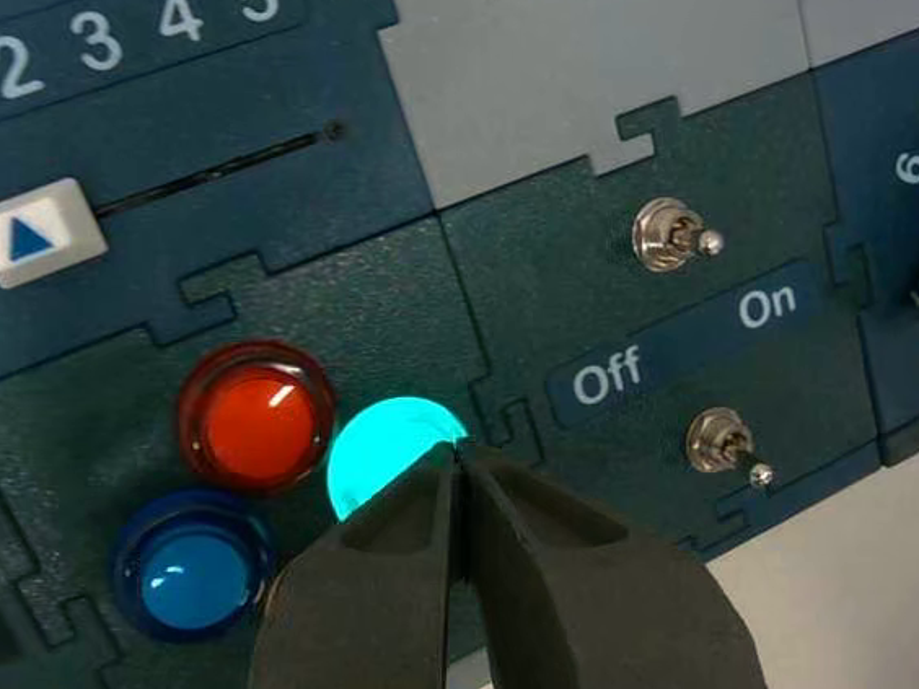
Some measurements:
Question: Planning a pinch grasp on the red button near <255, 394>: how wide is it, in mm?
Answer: Approximately 29mm.

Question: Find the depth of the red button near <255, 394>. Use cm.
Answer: Approximately 13.5cm.

